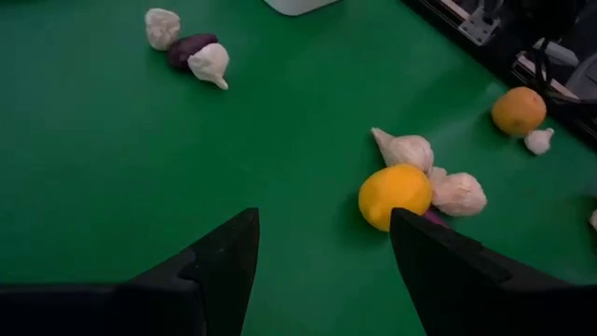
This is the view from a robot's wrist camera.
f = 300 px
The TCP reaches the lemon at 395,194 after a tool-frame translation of 5.8 centimeters right, 3.5 centimeters down and 10.4 centimeters forward.
